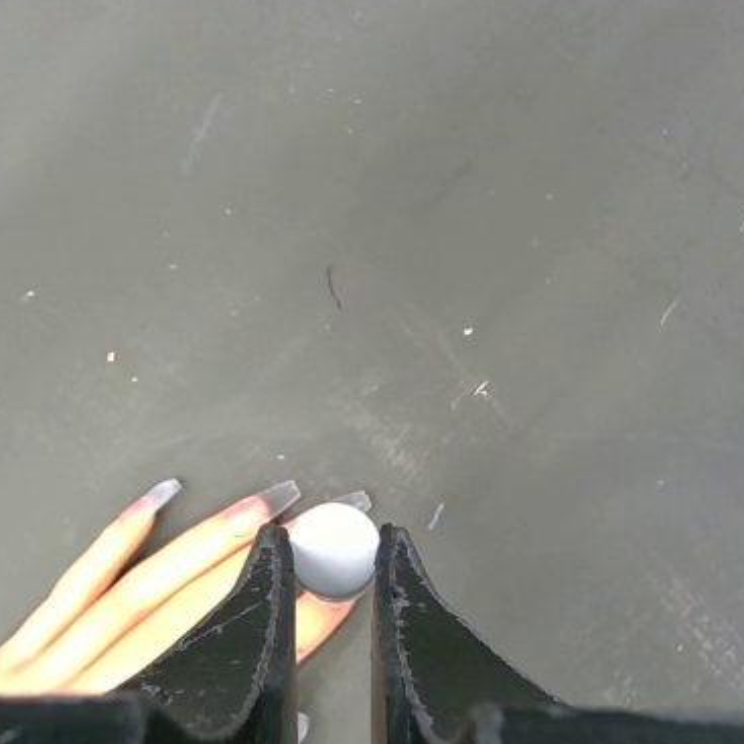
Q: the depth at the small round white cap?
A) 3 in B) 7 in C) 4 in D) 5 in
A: D)
